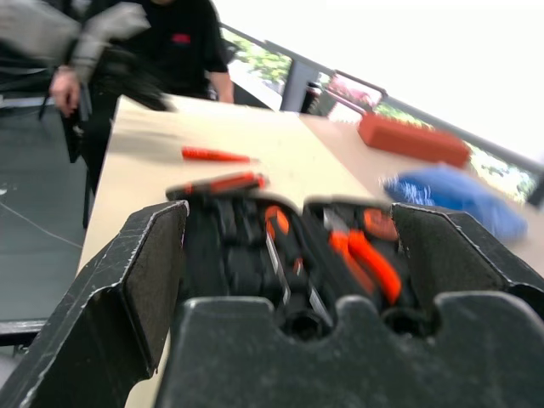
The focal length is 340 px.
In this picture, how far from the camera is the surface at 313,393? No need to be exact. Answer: 0.04 m
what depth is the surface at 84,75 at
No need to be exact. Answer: 0.43 m
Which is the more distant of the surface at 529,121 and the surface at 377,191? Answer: The surface at 529,121
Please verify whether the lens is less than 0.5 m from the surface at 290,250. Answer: Yep
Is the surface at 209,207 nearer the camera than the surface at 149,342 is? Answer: Nope
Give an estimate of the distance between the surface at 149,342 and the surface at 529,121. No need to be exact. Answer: 1.05 m
